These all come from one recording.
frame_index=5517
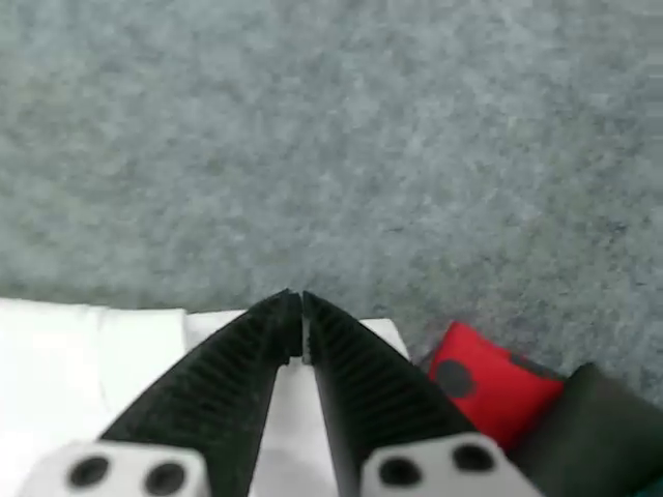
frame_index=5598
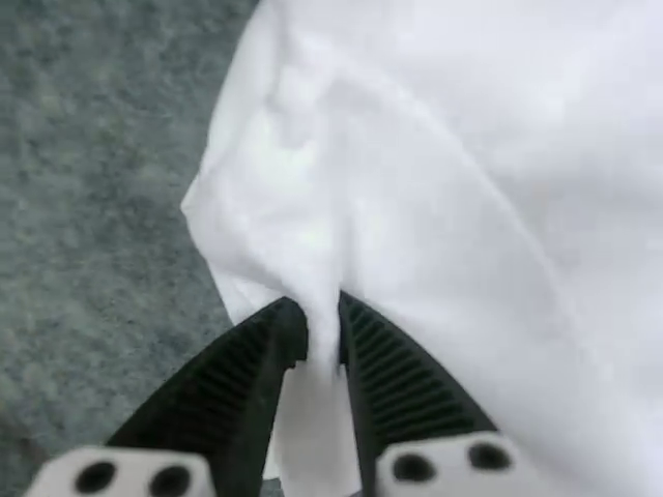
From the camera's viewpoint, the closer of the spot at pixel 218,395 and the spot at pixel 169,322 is the spot at pixel 218,395.
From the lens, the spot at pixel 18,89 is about 3.8 in away.
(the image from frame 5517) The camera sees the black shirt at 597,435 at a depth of 4.4 in.
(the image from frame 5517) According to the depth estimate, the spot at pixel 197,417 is 3.5 in from the camera.
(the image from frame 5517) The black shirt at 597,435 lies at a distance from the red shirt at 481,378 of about 1.1 in.
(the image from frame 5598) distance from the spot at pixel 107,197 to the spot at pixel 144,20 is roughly 1.5 in
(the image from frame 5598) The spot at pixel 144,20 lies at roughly 3.6 in from the camera.
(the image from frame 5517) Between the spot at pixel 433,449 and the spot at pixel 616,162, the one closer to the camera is the spot at pixel 433,449.
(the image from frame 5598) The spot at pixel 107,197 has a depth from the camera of 4.2 in.
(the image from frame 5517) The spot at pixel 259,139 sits 4.8 in from the camera.
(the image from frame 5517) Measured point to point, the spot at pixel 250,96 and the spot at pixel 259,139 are 0.4 in apart.
